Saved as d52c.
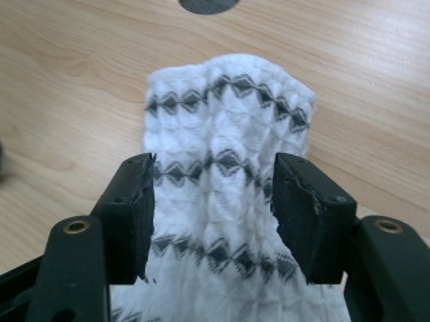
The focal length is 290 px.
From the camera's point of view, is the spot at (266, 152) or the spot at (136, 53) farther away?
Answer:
the spot at (136, 53)
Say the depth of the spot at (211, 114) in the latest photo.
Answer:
12.8 cm
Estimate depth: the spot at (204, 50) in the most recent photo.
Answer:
19.4 cm
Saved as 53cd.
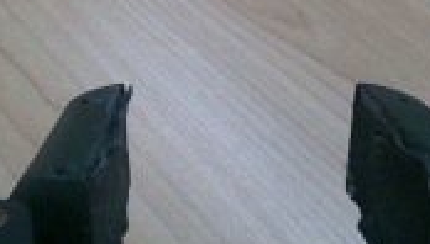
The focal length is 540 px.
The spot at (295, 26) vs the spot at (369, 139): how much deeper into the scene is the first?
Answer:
11.7 cm
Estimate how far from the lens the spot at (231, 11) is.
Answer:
21.7 cm
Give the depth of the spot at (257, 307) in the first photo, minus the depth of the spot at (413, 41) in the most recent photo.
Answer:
-10.8 cm
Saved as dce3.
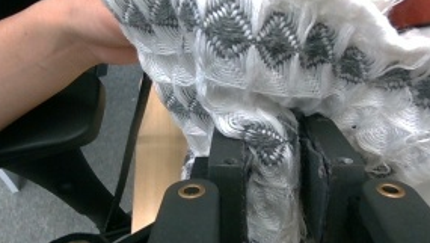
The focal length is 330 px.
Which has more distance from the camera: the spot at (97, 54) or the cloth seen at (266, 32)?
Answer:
the spot at (97, 54)
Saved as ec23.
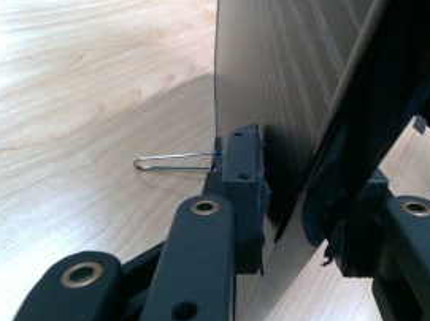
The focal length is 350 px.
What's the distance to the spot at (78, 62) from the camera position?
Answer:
34.9 cm
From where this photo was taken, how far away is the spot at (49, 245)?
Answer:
24.7 cm
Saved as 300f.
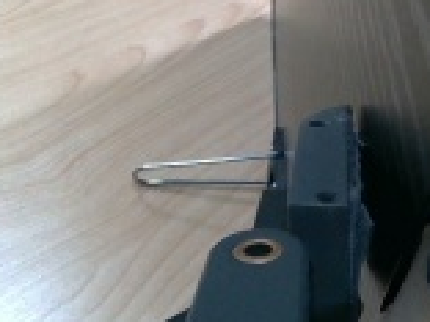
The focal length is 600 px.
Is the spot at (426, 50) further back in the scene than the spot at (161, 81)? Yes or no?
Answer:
no
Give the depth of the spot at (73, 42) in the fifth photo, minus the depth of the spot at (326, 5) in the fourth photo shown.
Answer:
28.5 cm
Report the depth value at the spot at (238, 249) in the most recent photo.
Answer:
7.9 cm
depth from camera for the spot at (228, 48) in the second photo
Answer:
21.0 cm
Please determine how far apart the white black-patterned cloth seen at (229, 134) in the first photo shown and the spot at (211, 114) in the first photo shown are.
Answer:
1.5 cm
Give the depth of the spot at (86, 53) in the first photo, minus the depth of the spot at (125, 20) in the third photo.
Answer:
10.8 cm
